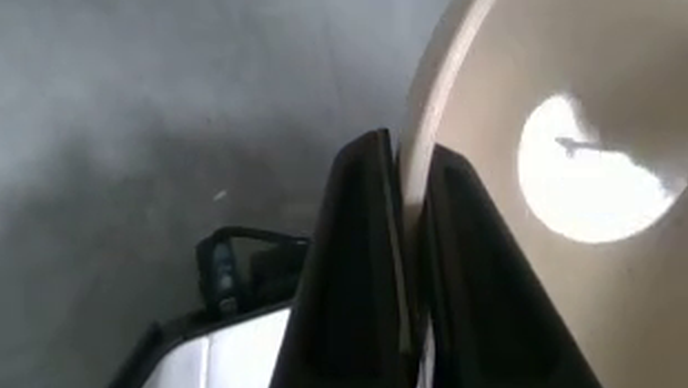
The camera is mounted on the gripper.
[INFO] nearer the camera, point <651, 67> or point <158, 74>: point <651, 67>
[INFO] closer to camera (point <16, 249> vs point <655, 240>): point <655, 240>
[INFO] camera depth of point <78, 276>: 65 cm
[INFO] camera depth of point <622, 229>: 18 cm
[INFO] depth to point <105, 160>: 64 cm
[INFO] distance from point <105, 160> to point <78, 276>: 11 cm
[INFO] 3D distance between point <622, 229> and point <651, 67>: 4 cm
